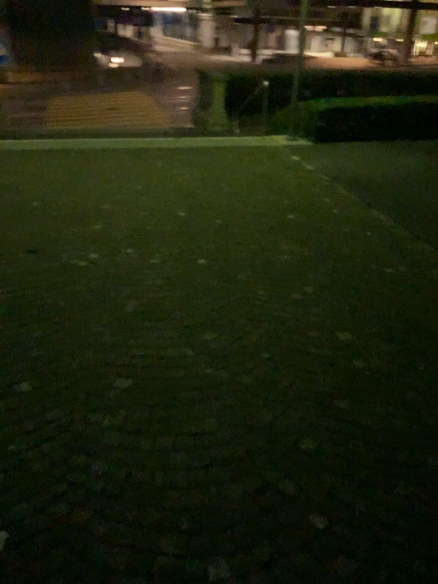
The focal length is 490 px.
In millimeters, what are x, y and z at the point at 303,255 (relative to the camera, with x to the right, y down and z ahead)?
(781, -276, 4480)

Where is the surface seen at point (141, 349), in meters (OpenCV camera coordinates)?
(-0.49, 0.41, 3.15)

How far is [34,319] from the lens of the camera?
3400 millimetres

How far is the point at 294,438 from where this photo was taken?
8.28 ft

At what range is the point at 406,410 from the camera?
106 inches

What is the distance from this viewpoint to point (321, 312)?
3.60m

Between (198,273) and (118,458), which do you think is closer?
(118,458)

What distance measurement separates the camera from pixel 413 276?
4.18 metres

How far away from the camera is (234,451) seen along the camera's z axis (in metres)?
2.43

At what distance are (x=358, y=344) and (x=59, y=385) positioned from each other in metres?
1.90

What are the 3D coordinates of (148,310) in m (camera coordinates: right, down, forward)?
(-0.51, 0.18, 3.57)

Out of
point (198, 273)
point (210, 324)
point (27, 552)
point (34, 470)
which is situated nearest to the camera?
point (27, 552)

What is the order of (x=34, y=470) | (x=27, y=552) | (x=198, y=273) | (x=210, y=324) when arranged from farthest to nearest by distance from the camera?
(x=198, y=273)
(x=210, y=324)
(x=34, y=470)
(x=27, y=552)

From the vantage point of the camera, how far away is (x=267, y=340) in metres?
3.29

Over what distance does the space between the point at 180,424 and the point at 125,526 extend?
0.64 metres

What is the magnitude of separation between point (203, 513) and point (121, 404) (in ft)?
2.67

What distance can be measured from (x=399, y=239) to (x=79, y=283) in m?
3.14

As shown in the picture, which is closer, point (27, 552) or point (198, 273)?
point (27, 552)

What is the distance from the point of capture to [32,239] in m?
4.67

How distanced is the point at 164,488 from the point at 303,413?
87 cm

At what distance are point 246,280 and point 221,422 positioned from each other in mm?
1623

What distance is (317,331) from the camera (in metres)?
3.39

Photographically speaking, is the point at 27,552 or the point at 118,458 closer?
the point at 27,552
